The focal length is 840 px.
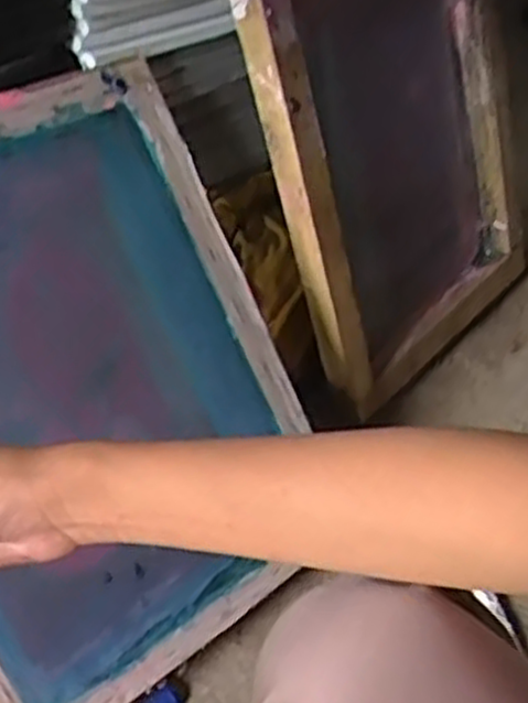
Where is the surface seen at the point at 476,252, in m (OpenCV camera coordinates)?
(0.272, -0.126, 1.077)

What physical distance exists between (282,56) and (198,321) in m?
0.234

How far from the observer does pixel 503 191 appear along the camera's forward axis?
102.9 centimetres

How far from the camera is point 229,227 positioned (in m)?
0.862

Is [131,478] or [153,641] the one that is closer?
[131,478]

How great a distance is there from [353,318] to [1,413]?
36.1 cm

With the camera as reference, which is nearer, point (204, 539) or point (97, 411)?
point (204, 539)

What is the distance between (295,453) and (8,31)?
0.543 metres

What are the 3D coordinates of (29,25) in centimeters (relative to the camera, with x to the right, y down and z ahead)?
(-19.6, -27.2, 70.8)

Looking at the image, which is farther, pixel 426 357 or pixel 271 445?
pixel 426 357

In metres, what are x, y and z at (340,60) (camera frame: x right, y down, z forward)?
(0.072, -0.276, 0.802)

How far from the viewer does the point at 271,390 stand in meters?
0.758

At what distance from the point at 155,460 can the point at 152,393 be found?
0.351 metres

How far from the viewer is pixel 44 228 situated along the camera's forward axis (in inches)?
26.24

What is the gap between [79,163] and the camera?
687 millimetres

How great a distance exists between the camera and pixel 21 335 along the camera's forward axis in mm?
638

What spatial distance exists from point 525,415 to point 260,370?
0.330 meters

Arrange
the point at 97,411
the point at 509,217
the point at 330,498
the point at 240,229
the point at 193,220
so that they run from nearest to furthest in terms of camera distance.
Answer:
1. the point at 330,498
2. the point at 97,411
3. the point at 193,220
4. the point at 240,229
5. the point at 509,217

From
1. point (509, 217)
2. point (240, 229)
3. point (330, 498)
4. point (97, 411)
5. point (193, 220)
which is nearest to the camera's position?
point (330, 498)

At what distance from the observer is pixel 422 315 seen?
96.5 centimetres

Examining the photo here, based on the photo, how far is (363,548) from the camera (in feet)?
1.053

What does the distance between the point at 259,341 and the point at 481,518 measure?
1.511ft

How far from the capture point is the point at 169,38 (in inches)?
30.77
